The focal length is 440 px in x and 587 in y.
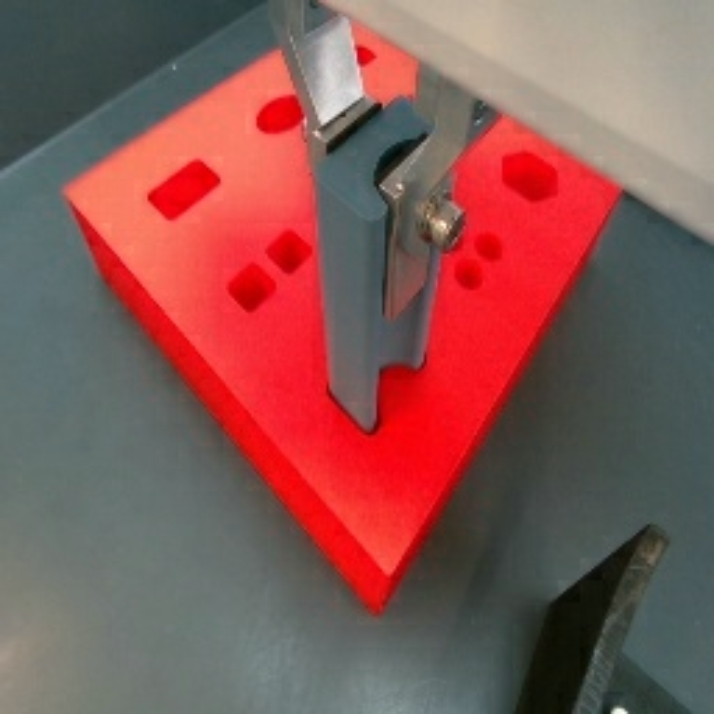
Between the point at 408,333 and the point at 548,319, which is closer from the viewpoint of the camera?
the point at 408,333

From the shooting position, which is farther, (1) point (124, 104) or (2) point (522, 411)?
(1) point (124, 104)

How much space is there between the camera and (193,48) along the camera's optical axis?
1.328 feet

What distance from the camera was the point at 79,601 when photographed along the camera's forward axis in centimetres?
18.7

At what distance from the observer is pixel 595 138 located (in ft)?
0.213

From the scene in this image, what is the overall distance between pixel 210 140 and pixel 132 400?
0.121m

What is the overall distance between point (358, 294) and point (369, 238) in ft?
0.062

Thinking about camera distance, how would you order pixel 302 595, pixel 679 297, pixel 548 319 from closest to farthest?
pixel 302 595 → pixel 548 319 → pixel 679 297

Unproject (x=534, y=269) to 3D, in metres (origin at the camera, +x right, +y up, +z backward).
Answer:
(0.093, 0.033, -0.218)

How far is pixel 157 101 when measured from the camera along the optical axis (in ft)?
1.196

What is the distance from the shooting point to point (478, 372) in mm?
189

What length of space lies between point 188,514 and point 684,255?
340mm

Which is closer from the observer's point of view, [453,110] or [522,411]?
[453,110]

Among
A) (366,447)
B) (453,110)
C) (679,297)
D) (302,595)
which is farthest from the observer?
(679,297)

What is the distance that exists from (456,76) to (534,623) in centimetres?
18.0

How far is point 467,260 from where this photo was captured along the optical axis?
0.219m

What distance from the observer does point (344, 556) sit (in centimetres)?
17.8

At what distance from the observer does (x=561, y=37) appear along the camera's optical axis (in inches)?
2.45

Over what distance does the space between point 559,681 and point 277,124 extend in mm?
271

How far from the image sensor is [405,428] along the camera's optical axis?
0.175 meters

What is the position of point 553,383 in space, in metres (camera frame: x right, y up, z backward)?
(0.116, -0.011, -0.247)

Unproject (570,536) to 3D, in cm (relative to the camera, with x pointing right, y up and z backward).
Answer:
(10.6, -6.5, -20.7)

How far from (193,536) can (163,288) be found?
3.47 inches
